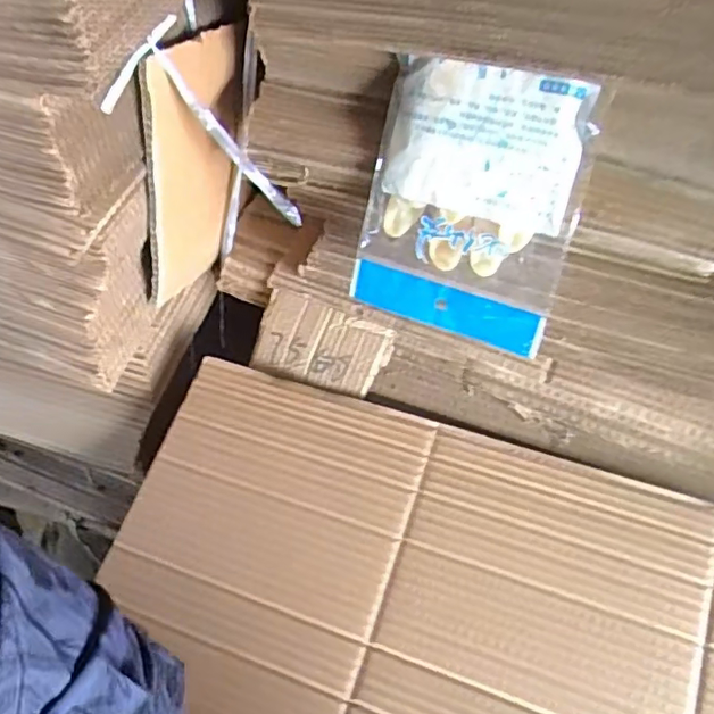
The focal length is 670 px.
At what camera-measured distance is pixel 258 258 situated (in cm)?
61.7

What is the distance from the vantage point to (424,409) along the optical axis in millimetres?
552

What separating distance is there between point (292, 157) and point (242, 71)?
4.52 inches

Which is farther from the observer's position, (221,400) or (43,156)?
(221,400)

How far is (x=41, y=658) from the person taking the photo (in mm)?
226

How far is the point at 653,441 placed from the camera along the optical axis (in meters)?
0.498

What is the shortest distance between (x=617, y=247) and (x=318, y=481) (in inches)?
11.11

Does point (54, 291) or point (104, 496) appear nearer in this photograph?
point (54, 291)

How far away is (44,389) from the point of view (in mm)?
629

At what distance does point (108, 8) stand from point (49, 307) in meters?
0.277

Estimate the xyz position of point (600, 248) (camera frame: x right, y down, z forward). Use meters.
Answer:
(0.154, -0.069, 0.426)

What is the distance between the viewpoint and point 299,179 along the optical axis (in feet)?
1.644

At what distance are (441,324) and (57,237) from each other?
28.2 cm

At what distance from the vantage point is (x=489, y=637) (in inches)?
18.48

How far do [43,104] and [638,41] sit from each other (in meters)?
0.344

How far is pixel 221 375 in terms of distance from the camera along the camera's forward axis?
0.587m

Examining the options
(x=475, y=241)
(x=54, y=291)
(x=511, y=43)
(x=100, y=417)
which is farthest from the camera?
(x=100, y=417)

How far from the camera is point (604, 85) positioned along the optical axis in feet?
1.203

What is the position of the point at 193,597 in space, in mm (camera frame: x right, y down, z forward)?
(-125, 184, 513)

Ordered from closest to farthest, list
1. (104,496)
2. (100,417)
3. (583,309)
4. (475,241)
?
(475,241)
(583,309)
(100,417)
(104,496)

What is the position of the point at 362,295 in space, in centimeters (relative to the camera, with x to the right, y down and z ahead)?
(0.4, -4.5, 48.6)

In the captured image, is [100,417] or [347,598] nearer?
[347,598]

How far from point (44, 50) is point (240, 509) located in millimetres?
348
